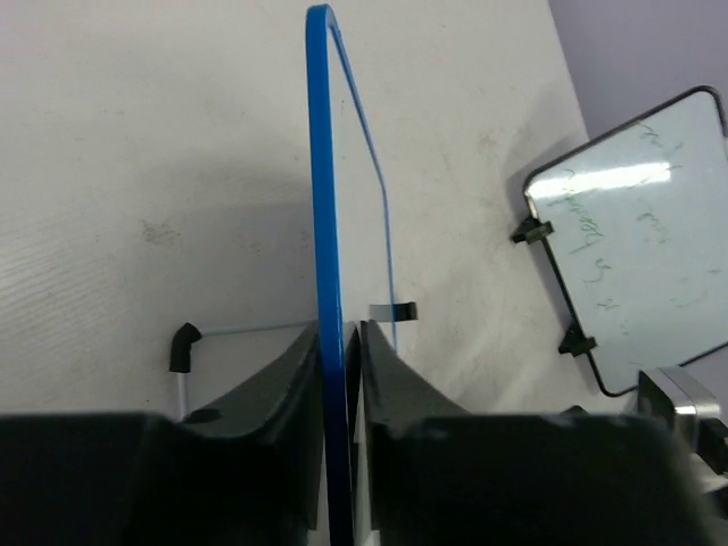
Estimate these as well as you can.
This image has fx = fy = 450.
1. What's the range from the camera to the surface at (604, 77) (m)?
0.645 meters
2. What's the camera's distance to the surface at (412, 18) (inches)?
16.0 inches
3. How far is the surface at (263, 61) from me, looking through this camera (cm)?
29.5 centimeters
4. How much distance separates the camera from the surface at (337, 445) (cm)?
10.2 centimeters
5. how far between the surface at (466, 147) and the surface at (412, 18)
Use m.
0.127 meters
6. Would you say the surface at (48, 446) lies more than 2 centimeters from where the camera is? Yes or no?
yes
